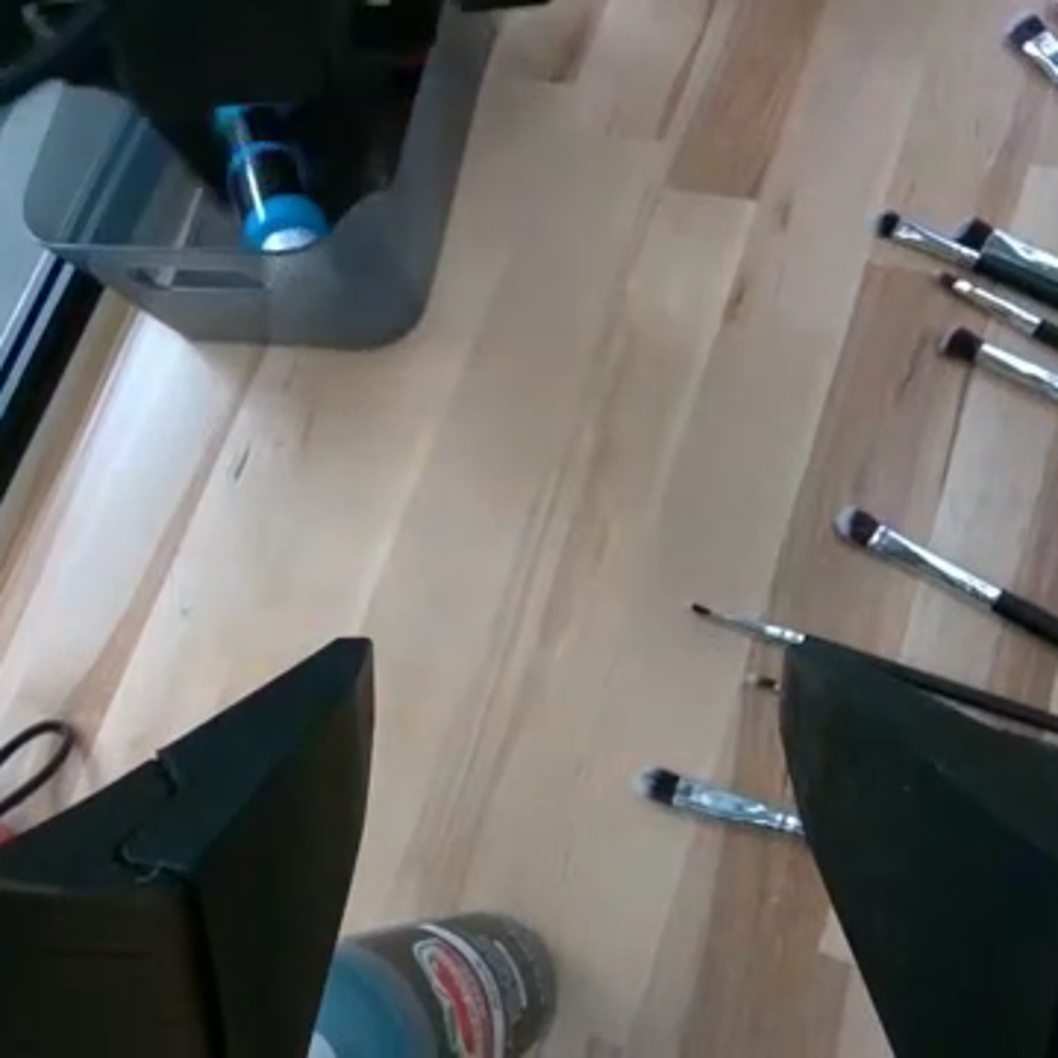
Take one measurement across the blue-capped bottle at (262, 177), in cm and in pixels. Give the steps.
Real size ≈ 2.8 cm
Edge pixels: (227, 187), (304, 166)
Size in pixels = √((304 - 227)² + (187 - 166)²) = 80 px
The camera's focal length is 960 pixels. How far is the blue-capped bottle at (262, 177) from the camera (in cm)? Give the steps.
Distance from the camera = focal length × real size / size in pixels = 960 × 2.8 / 80 = 33.6 cm
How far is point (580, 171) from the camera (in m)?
0.389
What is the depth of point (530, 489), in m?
0.352
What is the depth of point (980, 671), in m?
0.294
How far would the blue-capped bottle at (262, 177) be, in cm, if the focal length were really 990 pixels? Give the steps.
Distance from the camera = focal length × real size / size in pixels = 990 × 2.8 / 80 = 34.6 cm
